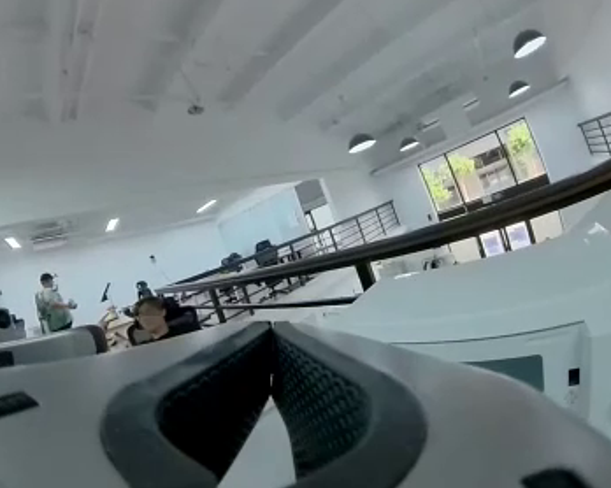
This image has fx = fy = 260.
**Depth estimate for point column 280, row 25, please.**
2.87 m.

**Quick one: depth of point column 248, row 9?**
2.42 m.

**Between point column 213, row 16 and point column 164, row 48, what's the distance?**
0.85 m.

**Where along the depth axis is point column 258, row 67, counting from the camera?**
3.60 m.

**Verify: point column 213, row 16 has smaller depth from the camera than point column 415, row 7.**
Yes.

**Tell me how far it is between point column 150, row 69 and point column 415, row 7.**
4.20 m.

